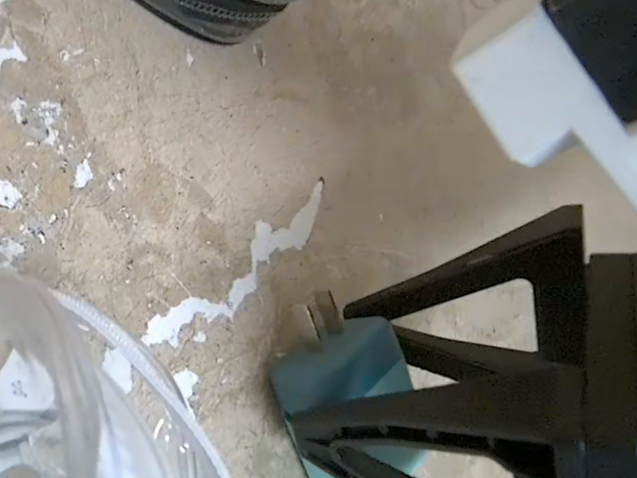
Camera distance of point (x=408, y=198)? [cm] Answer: 31 centimeters
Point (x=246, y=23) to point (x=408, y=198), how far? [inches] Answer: 5 inches
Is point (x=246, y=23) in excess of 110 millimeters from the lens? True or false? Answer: True
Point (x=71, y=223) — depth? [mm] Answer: 174 millimeters
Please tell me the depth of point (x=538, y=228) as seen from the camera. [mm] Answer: 229 millimeters
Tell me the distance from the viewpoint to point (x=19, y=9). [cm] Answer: 17 centimeters
